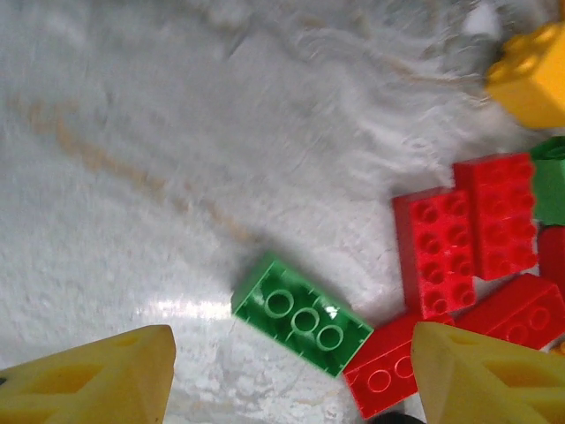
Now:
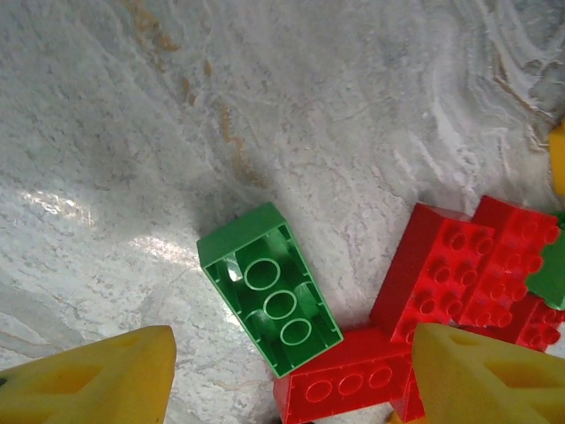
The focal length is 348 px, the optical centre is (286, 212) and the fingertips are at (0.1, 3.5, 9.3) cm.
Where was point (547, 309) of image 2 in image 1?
out of view
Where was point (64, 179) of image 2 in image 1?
[134, 290]
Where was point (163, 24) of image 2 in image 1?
[150, 173]
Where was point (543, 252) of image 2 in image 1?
[532, 186]
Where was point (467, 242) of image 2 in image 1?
[441, 212]
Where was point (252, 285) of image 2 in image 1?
[277, 313]
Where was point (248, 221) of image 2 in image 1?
[257, 269]
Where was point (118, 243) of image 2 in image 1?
[183, 318]
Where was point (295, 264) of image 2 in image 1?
[303, 286]
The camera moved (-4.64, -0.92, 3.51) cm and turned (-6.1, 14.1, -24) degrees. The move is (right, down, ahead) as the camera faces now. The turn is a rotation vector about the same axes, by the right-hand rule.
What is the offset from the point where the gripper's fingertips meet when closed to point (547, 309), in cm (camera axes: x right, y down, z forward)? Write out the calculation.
In image 1: out of view, so can't triangulate
Depth by eye ≈ 19.1 cm
Right of the camera ≈ 14.6 cm
Down from the camera ≈ 5.4 cm
Offset = (right, down, depth) - fingertips = (14.6, 5.4, 19.1) - (0.1, 3.5, 9.3) = (14.5, 1.9, 9.8) cm
Would the fingertips close on that exact spot? no
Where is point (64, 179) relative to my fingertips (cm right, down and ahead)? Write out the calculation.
In image 1: (134, 290)
Lens distortion: small
Without the rotation = (134, 290) rotated by (6.1, -14.1, 24) degrees = (7, 164)
Parallax in x = 7 - 64 = -57 px
Pixels from centre = 7 - 286 = -279 px
Depth = (focal length * move right - pixels from centre * move ahead) / parallax = (348 * (-4.64) - (-279) * 3.51) / (-57) = (-1614.72 - (-979.29)) / (-57) = -635.43 / (-57) = 11.1 cm
Right of the camera = (x - centre x) * depth / focal length = (64 - 286) * 11.1 / 348 = -7.1 cm
Down from the camera = (y - centre y) * depth / focal length = (179 - 212) * 11.1 / 348 = -1.1 cm
Offset = (right, down, depth) - fingertips = (-7.1, -1.1, 11.1) - (0.1, 3.5, 9.3) = (-7.2, -4.6, 1.8) cm
Would the fingertips close on that exact spot? no
